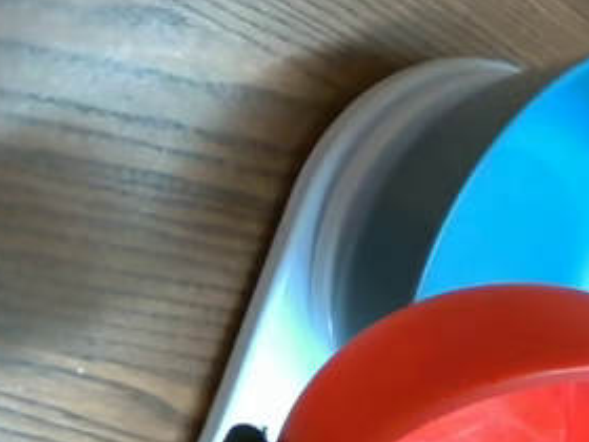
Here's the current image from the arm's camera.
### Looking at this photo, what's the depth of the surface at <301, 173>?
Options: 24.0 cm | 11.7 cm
24.0 cm

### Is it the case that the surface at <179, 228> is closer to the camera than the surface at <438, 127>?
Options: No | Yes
No

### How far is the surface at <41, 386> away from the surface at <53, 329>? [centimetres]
2.0 cm

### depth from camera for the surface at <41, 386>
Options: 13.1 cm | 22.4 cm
22.4 cm

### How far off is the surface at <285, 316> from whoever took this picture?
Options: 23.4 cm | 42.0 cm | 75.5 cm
23.4 cm

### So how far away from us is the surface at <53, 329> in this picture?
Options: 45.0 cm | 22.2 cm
22.2 cm

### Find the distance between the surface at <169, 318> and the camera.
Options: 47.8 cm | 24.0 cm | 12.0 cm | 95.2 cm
24.0 cm

